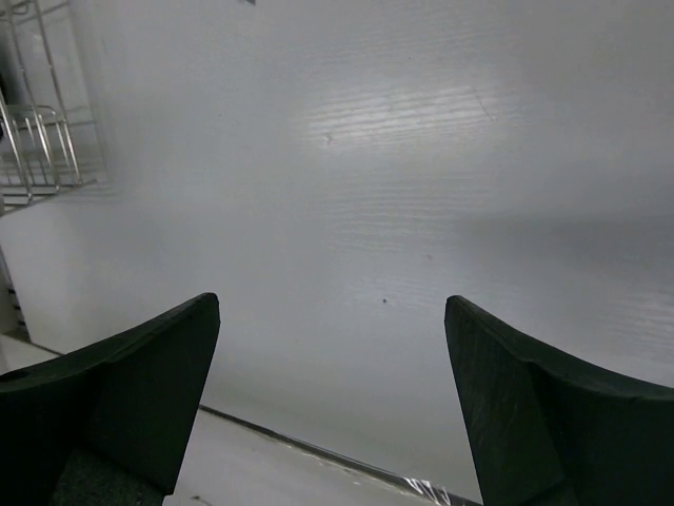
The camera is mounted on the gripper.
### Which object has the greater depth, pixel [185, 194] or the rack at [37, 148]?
rack at [37, 148]

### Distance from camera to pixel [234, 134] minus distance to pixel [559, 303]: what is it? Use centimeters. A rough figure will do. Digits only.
9

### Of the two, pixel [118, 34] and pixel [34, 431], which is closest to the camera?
pixel [34, 431]

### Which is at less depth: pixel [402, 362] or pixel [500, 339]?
pixel [500, 339]

